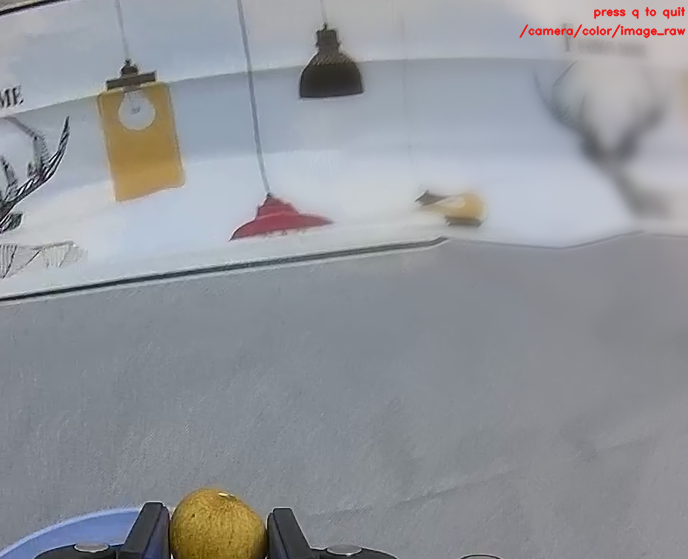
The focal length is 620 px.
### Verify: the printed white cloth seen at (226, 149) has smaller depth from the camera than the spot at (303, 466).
Nope

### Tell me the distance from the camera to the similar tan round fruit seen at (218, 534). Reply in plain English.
That's 4.9 inches.

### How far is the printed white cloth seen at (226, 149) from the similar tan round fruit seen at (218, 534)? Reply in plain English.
Around 17.7 inches, point to point.

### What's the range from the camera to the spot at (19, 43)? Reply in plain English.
Close to 17.5 inches.

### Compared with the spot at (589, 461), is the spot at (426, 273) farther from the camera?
Yep

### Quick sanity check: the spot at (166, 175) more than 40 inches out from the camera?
Nope

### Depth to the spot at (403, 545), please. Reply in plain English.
About 10.8 inches from the camera.

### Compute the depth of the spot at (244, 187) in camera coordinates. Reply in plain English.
About 20.8 inches.

